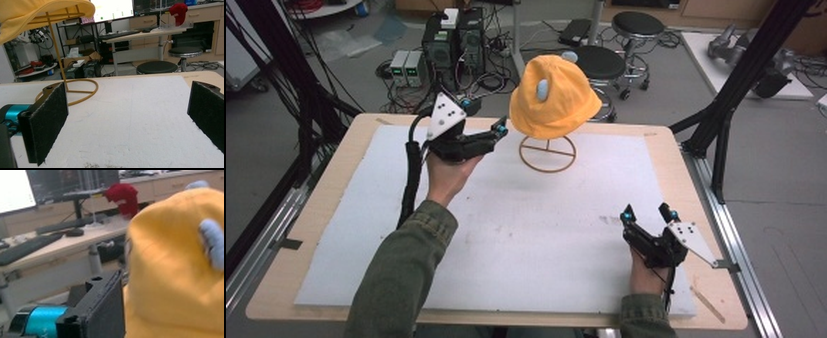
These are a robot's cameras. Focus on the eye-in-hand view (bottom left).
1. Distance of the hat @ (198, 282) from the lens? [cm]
22.5
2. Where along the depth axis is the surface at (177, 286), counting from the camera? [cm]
22.8
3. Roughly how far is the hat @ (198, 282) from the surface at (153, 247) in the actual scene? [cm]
5.1
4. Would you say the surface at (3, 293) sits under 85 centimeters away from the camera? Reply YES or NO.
NO.
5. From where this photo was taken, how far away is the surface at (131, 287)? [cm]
26.5
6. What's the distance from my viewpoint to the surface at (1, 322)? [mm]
2297
